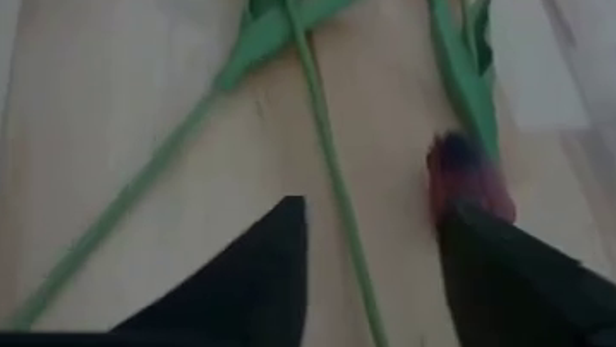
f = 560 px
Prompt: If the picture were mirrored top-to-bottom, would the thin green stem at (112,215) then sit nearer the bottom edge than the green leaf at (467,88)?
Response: No.

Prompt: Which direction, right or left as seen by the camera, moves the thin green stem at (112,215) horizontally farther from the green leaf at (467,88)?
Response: Left.

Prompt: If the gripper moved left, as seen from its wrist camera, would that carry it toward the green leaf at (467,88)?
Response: No.

